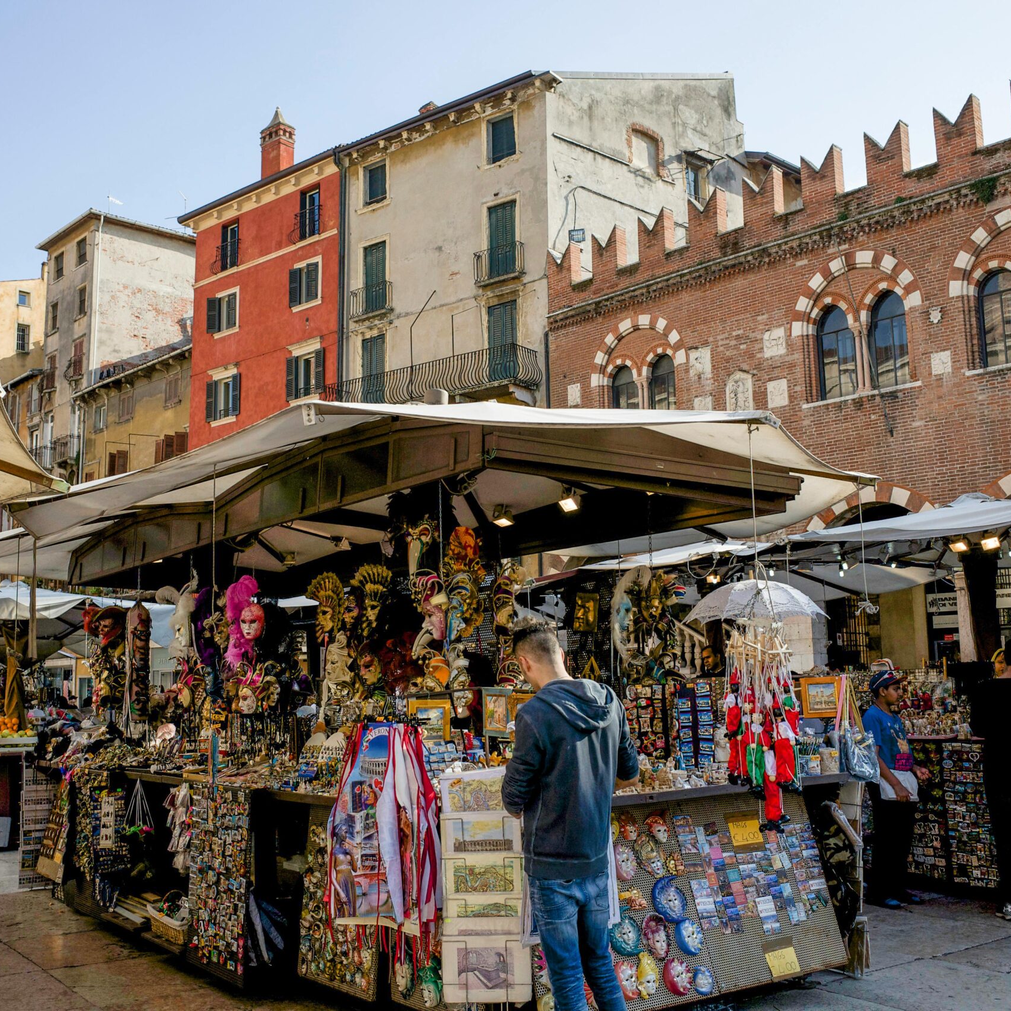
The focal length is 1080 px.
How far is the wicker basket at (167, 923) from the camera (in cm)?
657.0
